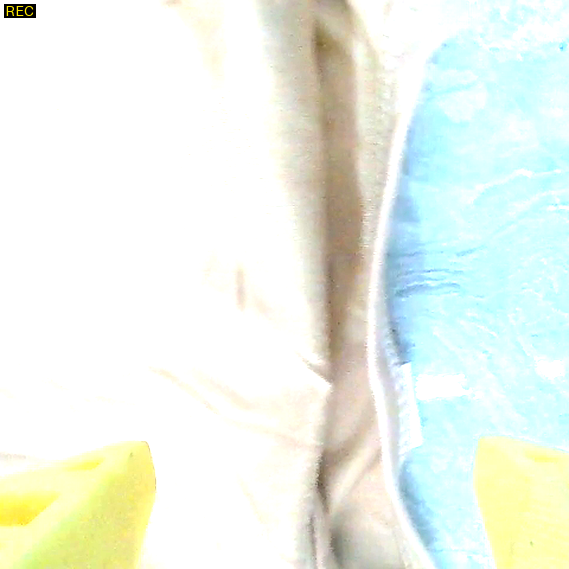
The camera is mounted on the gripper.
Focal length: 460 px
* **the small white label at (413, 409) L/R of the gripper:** right
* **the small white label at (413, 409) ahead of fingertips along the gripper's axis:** 0.038m
